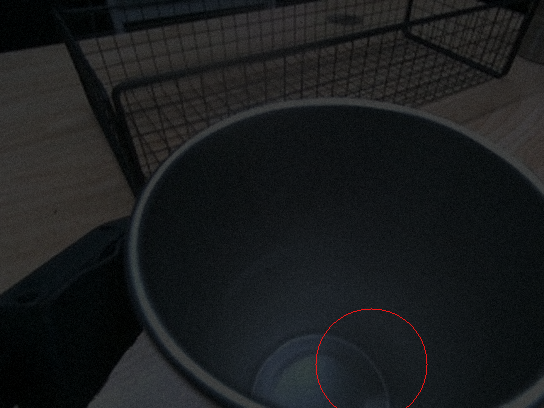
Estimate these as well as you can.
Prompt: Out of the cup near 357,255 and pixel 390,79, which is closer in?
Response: cup near 357,255

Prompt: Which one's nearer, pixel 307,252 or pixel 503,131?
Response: pixel 307,252

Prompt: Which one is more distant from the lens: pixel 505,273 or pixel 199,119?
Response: pixel 199,119

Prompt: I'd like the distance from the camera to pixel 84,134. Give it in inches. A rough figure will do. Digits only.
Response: 12

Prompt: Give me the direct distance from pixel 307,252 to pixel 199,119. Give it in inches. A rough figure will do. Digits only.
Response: 9

